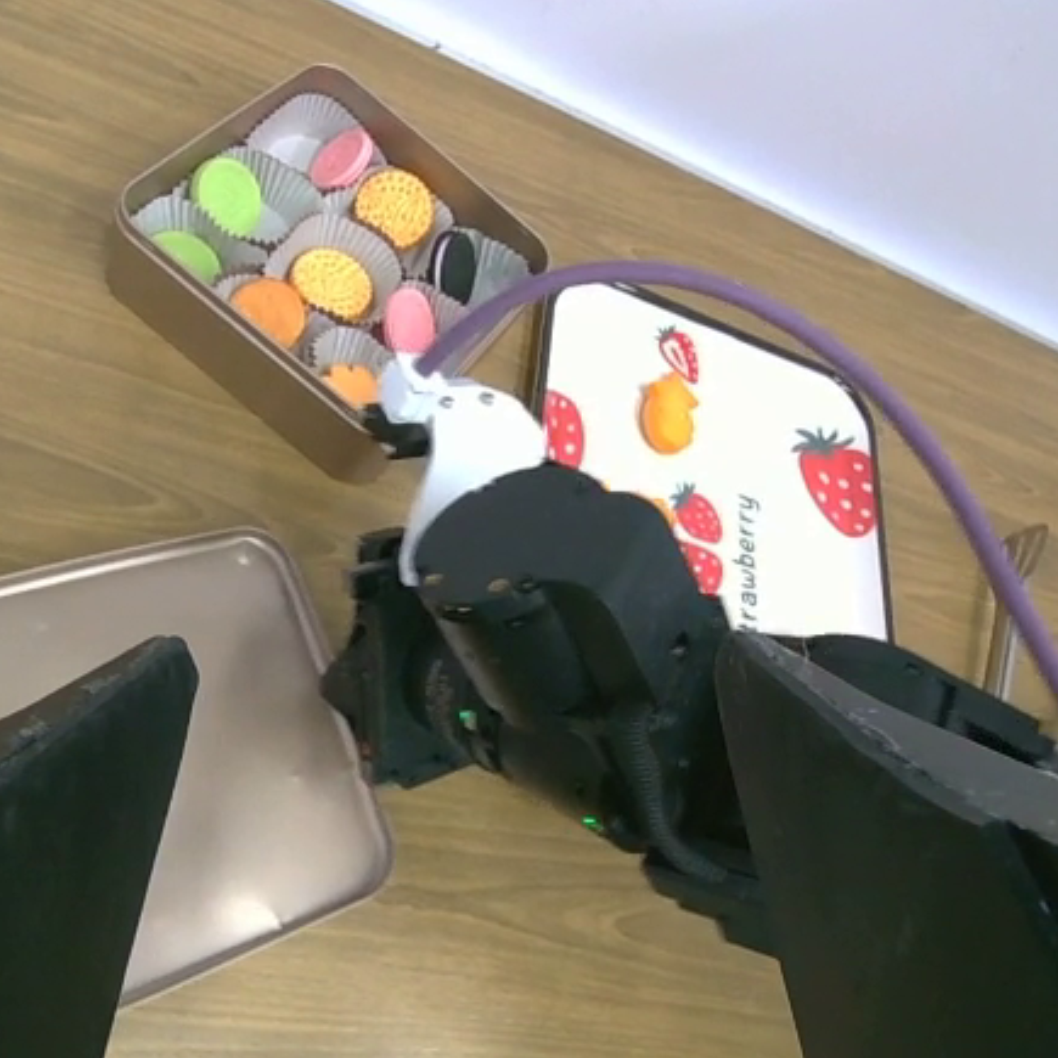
[request] How far is the black cookie near (451, 271) from where the picture was taken (inches)? A rough figure will do. Answer in JSON.
[reply] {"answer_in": 22}
[request] Looking at the picture, what's the actual width of the small orange cookie near (392, 203) (inches)? A rough figure will do. Answer in JSON.
[reply] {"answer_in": 2}
[request] Report the depth value at the small orange cookie near (392, 203). (in inches) A rough figure will do. Answer in JSON.
[reply] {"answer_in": 22}
